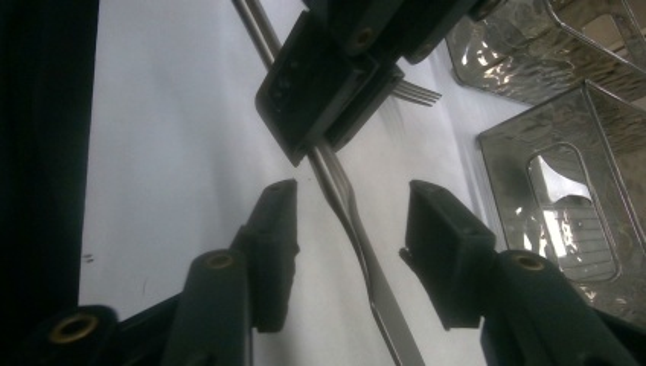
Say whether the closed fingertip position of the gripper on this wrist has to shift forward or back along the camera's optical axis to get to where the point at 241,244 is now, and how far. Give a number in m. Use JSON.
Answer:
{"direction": "back", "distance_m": 0.039}

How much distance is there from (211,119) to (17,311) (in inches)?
3.66

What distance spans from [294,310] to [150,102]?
4.16 inches

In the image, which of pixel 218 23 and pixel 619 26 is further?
pixel 619 26

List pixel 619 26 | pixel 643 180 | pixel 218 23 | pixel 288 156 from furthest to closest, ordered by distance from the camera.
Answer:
pixel 619 26 → pixel 643 180 → pixel 218 23 → pixel 288 156

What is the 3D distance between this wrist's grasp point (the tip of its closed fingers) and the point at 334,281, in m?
0.06

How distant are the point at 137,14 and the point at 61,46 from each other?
0.112 feet

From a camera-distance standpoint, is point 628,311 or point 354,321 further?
point 628,311

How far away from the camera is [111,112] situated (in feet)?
0.42

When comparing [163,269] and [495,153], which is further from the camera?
[495,153]

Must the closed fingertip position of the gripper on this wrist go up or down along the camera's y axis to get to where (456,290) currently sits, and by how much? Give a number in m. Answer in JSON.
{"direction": "down", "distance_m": 0.017}

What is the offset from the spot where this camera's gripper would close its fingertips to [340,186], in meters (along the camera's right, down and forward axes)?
(-0.002, -0.005, 0.007)

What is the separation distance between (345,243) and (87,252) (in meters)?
0.11

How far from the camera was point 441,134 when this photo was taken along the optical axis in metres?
0.24

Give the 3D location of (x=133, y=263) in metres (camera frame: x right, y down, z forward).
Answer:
(-0.066, 0.028, 0.116)

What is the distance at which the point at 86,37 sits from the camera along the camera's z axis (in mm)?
132

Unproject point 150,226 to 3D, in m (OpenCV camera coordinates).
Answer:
(-0.064, 0.016, 0.122)

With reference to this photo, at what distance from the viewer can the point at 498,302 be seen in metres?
0.06

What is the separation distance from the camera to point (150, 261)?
0.12 meters

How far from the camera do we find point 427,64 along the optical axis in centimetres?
25.5

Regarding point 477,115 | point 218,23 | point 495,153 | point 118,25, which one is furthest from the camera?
point 477,115

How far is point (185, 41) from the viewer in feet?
0.50

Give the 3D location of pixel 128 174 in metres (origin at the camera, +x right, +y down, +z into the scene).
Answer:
(-0.073, -0.003, 0.124)

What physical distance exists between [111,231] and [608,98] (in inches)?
11.86

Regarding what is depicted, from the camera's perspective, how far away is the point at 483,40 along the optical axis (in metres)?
0.25

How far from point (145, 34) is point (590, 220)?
25.4 centimetres

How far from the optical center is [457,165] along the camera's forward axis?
23.5 cm
